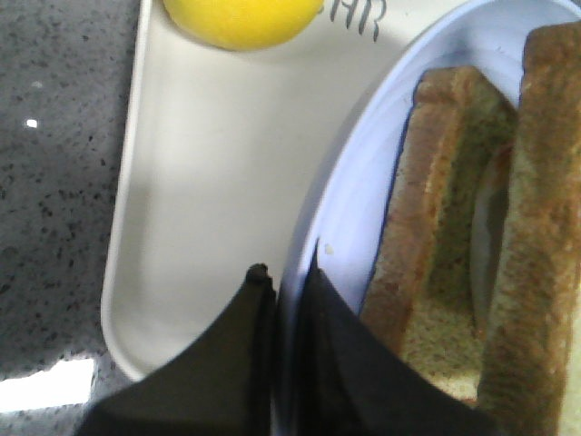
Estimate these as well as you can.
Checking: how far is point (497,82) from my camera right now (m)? 0.175 meters
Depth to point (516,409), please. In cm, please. 10.8 centimeters
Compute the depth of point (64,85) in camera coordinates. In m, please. 0.171 meters
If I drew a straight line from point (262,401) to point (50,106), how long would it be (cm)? 13.9 centimeters
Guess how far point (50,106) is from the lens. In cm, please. 16.8 centimeters
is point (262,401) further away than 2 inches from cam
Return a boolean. true
